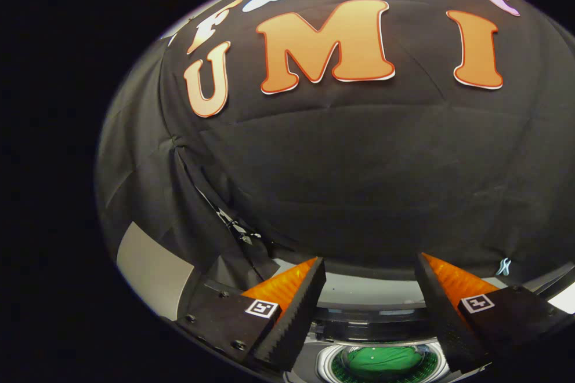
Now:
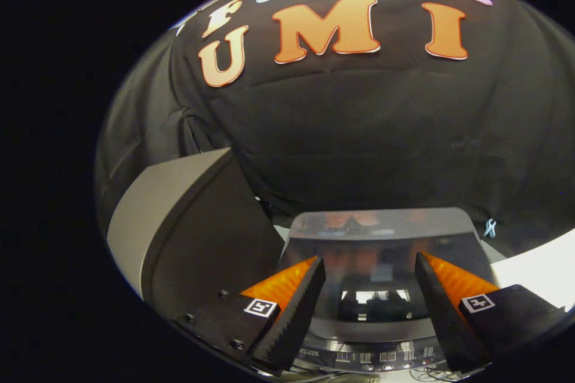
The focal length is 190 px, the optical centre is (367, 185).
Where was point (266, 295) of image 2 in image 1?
on the gripper
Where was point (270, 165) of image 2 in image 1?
[269, 208]
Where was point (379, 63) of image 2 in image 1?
[393, 95]
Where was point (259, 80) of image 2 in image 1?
[246, 114]
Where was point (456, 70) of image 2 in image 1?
[489, 105]
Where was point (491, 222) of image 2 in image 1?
[506, 261]
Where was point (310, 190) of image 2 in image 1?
[313, 236]
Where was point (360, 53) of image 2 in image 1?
[368, 80]
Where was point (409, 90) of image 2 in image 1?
[432, 132]
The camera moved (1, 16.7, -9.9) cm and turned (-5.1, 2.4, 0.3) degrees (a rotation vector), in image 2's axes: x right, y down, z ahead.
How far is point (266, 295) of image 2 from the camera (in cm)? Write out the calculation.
Match in image 1: it moves with the camera, so can't triangulate
Estimated depth ≈ 8.3 cm
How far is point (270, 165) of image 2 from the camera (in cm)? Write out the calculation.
Match in image 1: (269, 208)
Lens distortion: too large to triangulate
Estimated depth ≈ 84.6 cm
